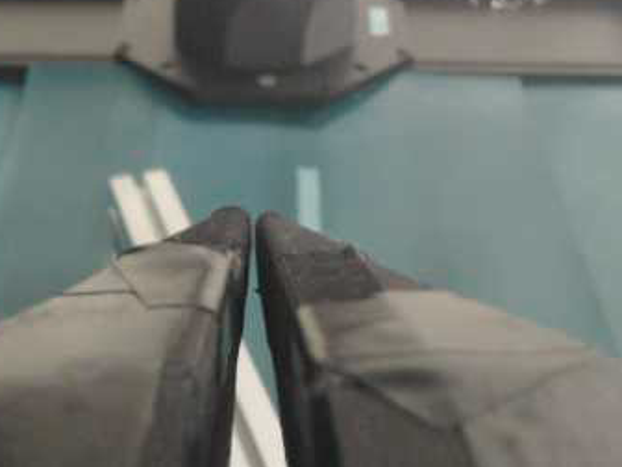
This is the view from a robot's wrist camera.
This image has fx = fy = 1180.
**Question:** How far away does pixel 454,254 sit from the point where this was shot? I need it in centimeters. Format: JSON
**Answer:** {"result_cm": 64.3}

**Question:** Is pixel 402,128 less than 40 cm away from where the picture was taken? Format: JSON
**Answer:** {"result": false}

**Question:** At what distance from the camera does pixel 84,217 appear? I need it in centimeters. Format: JSON
**Answer:** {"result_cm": 65.7}

**Question:** camera to pixel 282,39 distance pls
I need it in centimeters. Format: JSON
**Answer:** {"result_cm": 77.8}

